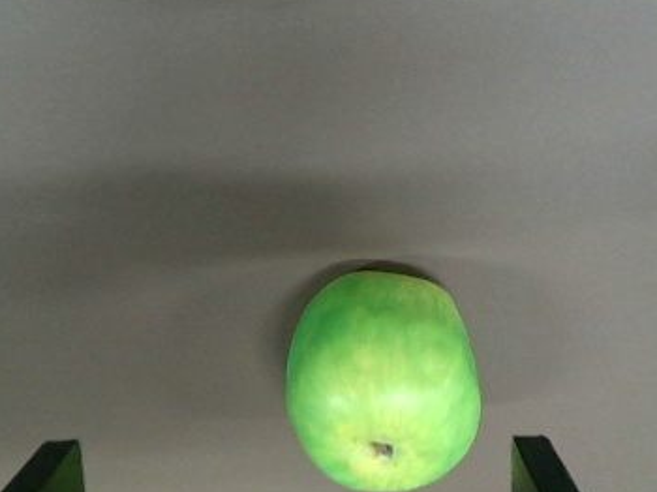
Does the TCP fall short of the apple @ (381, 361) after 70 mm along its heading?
yes
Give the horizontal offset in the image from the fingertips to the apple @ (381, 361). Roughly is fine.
25 mm right
